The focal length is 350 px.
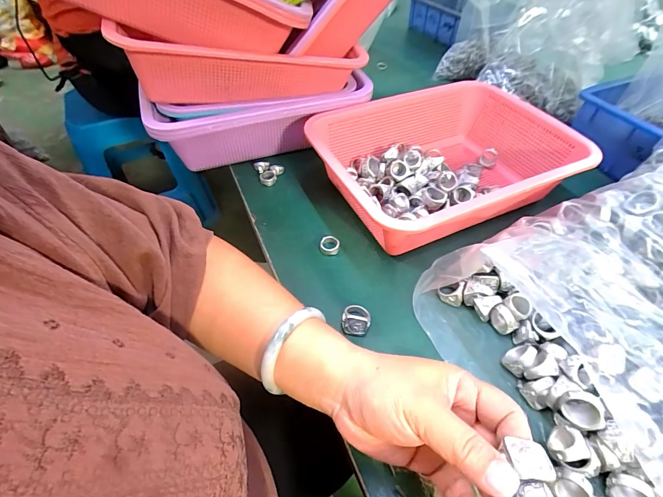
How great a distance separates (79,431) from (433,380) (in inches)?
7.11

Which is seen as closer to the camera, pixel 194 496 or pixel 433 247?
pixel 194 496

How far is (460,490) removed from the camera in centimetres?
21.1

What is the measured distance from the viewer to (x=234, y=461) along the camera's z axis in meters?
0.21

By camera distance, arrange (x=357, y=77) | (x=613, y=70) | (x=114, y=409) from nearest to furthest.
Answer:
(x=114, y=409) → (x=357, y=77) → (x=613, y=70)

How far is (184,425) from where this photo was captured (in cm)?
19.6

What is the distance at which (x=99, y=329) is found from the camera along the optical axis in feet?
0.61

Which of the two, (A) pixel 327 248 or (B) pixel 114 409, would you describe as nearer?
(B) pixel 114 409

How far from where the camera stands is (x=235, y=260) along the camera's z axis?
11.90 inches

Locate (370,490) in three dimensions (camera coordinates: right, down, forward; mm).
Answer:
(29, 175, 257)

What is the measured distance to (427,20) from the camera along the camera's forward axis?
0.86 m

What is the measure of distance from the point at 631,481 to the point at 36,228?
0.40m

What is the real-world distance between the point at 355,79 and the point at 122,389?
45.6 centimetres

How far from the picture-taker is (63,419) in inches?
6.01

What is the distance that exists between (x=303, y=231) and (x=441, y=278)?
0.17 meters

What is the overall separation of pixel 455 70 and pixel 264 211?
0.52 m

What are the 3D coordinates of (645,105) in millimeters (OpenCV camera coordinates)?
(448, -204, 504)

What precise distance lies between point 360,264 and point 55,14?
38.93 inches

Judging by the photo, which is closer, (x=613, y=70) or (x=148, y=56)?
(x=148, y=56)

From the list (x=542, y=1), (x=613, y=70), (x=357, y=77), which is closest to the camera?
(x=357, y=77)

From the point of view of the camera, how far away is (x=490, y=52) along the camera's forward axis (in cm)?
69.1

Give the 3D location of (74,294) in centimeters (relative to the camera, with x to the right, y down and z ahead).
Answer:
(-13.2, 2.4, 18.0)

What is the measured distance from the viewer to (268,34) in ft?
1.24
